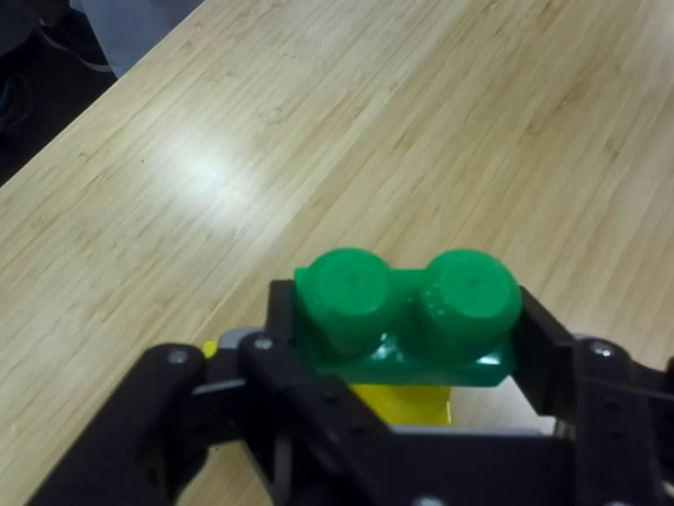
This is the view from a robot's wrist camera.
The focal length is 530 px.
[request] Can the hand, opened 2 centimeters, get around the green block @ (406, 326)? Return a boolean.
[reply] False
[request] Report the depth value at the green block @ (406, 326).
[reply] 14.6 centimeters
[request] The green block @ (406, 326), length end to end?
[reply] 5.6 centimeters
